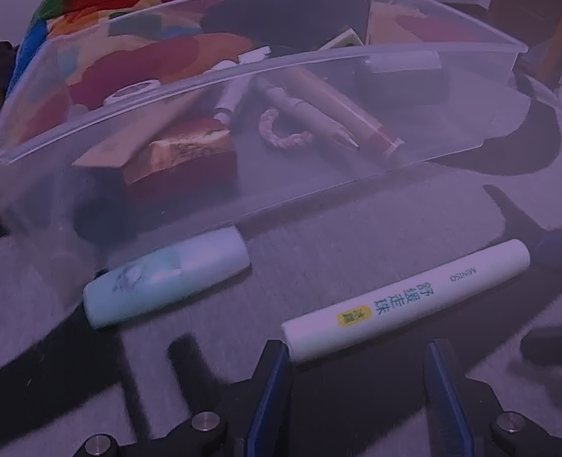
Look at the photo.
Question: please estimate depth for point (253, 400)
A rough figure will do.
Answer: 87 mm

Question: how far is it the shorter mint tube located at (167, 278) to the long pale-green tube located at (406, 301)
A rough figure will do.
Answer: 90 mm

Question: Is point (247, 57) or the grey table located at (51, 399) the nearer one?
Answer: the grey table located at (51, 399)

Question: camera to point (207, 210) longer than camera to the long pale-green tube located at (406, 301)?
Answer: yes

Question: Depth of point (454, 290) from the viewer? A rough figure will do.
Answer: 127 mm

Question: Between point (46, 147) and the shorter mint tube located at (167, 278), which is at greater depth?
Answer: the shorter mint tube located at (167, 278)

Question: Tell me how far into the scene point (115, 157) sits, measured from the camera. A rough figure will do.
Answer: 122 mm

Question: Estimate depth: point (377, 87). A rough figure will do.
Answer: 146 mm

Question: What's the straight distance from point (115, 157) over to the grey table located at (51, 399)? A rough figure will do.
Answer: 96 mm

